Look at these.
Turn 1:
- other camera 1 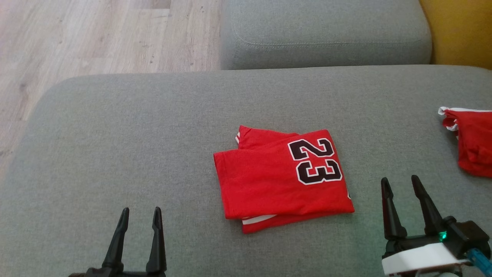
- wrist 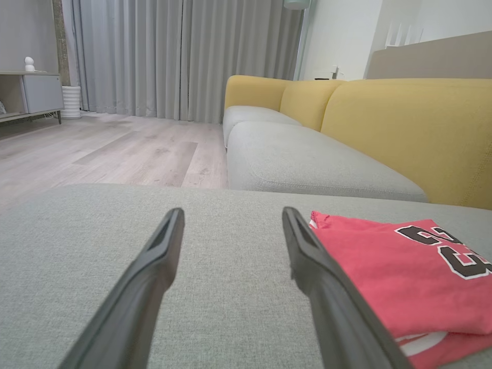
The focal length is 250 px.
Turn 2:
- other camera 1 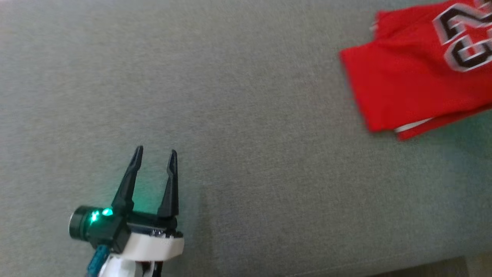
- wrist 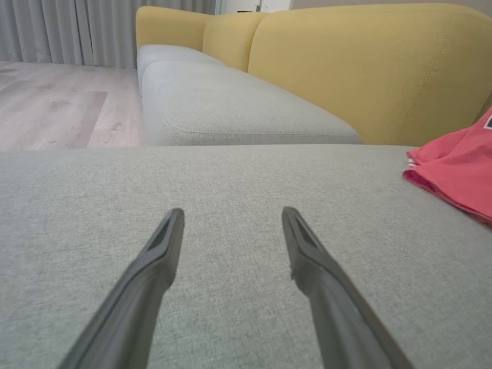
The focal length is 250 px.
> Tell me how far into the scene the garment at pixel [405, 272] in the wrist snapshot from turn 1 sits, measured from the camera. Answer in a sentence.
It's roughly 24.6 cm from the lens.
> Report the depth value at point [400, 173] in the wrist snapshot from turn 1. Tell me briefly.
About 92.9 cm.
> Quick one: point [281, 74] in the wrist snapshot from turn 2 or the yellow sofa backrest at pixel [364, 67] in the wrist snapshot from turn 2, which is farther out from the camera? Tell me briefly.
Point [281, 74] in the wrist snapshot from turn 2, I'd say.
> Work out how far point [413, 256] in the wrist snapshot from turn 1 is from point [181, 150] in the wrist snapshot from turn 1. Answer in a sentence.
I'd say 198.8 cm.
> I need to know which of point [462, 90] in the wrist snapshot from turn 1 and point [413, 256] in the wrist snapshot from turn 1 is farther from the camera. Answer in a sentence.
That's point [462, 90] in the wrist snapshot from turn 1.
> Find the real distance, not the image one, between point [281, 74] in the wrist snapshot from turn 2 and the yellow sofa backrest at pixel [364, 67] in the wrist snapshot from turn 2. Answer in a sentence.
It's about 48.0 cm.
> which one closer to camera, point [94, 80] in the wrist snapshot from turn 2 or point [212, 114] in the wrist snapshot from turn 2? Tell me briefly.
Point [212, 114] in the wrist snapshot from turn 2.
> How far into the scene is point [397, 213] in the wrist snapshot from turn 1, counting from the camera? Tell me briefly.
About 44.9 cm.
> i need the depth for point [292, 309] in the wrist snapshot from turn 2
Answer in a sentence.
I'd say 14.3 cm.
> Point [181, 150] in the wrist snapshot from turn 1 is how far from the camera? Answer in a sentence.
It's about 207.9 cm away.
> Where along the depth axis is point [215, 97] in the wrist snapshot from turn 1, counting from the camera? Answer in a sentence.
The camera is 353.1 cm from point [215, 97] in the wrist snapshot from turn 1.
